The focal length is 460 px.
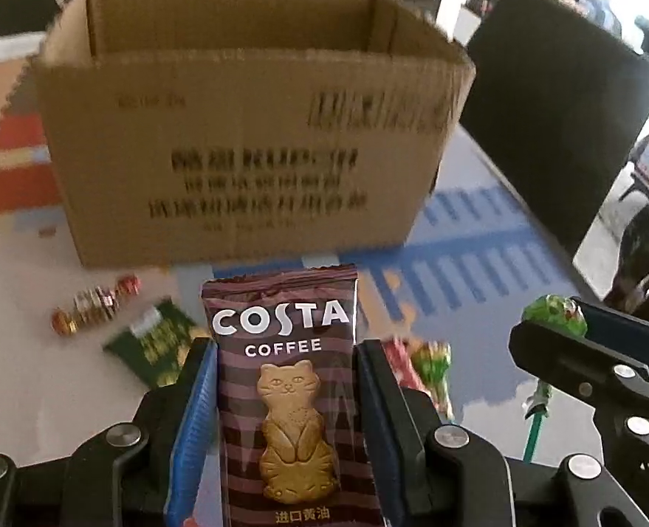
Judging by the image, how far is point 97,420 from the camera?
214 mm

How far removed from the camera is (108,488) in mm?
64

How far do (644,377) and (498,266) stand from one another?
239mm

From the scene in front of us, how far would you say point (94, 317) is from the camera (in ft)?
0.802

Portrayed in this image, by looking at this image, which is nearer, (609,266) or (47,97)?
(47,97)

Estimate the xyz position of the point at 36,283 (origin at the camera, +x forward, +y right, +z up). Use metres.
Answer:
(0.258, -0.190, -0.016)

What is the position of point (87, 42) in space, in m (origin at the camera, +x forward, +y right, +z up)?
(0.269, -0.171, 0.161)

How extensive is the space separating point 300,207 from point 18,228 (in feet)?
0.703

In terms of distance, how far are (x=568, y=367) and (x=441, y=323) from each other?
17.2cm

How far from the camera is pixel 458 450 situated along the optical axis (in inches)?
3.10

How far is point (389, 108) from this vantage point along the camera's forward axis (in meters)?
0.229

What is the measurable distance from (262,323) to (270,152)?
0.432 ft

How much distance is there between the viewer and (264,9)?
29.9cm

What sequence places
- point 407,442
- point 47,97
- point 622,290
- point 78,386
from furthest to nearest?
point 622,290 → point 78,386 → point 47,97 → point 407,442

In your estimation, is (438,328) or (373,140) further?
(438,328)

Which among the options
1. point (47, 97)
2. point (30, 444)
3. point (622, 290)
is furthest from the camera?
point (622, 290)

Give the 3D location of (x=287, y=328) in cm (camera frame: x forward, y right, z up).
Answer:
(12.6, -1.0, -1.8)

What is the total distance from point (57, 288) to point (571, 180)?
720mm

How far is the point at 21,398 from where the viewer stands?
0.684 ft

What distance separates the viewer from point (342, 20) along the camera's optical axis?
32.0cm

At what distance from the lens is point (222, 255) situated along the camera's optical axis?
292 millimetres

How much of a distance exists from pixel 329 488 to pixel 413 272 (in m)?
0.230

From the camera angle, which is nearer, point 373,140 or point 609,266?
point 373,140
